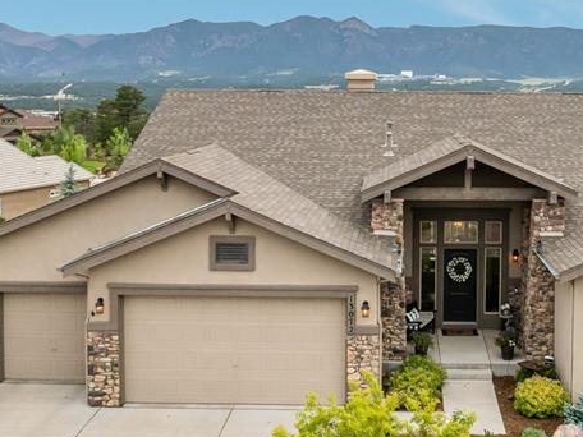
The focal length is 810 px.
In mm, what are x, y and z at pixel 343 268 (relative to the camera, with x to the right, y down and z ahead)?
(996, 940, 15360)

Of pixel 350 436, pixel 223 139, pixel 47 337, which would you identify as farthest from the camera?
pixel 223 139

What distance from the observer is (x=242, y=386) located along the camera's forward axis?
15.9 metres

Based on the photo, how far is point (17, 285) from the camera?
17.4 meters

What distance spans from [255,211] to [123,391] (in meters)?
4.26

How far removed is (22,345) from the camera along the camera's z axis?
17.7 meters

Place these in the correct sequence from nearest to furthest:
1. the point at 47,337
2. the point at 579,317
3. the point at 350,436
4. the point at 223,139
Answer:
the point at 350,436, the point at 579,317, the point at 47,337, the point at 223,139

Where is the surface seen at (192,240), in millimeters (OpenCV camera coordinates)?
(-1817, 393, 15675)

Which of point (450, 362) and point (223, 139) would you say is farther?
point (223, 139)

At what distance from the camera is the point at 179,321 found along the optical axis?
52.5 feet

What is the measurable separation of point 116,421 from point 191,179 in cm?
468

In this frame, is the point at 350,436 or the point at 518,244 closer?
the point at 350,436

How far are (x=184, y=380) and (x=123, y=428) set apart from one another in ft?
4.69

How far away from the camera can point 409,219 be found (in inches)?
742

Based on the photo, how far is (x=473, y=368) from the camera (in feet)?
55.8

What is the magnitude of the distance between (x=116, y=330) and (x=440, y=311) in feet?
24.8

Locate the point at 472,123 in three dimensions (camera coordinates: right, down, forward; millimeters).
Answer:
(4912, -2569, 21412)

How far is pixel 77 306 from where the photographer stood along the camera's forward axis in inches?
687

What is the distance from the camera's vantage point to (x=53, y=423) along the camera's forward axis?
1554cm

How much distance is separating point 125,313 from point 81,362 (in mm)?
2246

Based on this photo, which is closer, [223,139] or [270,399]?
[270,399]

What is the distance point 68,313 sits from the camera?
17498 mm

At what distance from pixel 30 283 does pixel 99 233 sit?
1.65 metres
